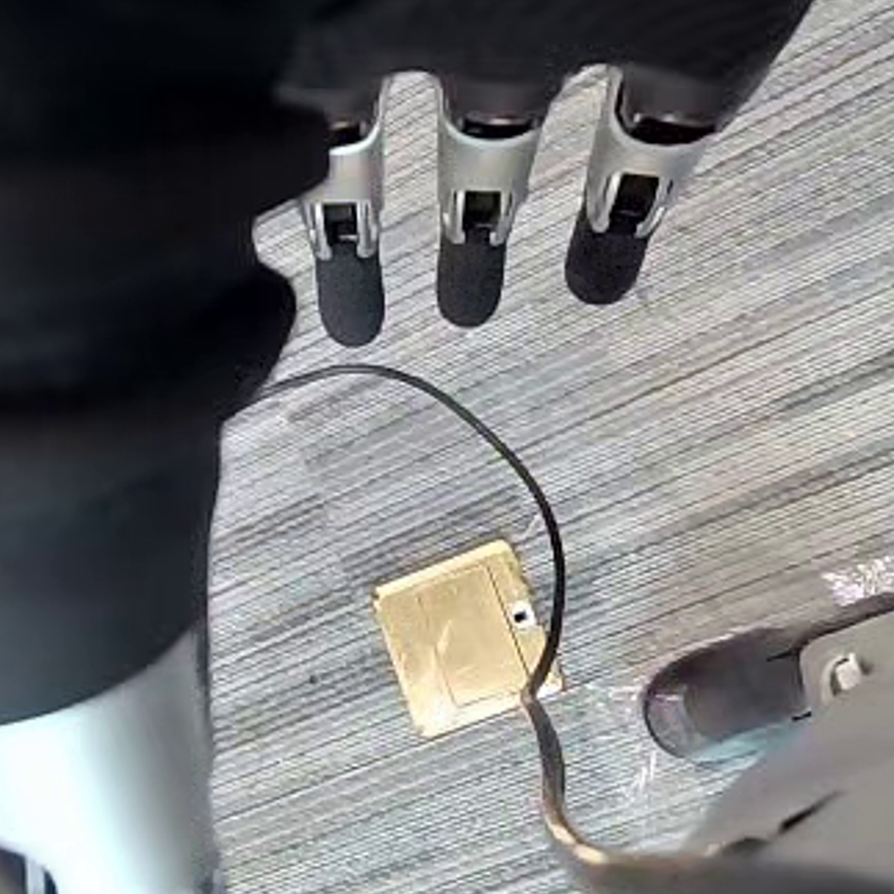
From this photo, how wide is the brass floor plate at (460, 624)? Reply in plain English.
The brass floor plate at (460, 624): about 4.3 inches.

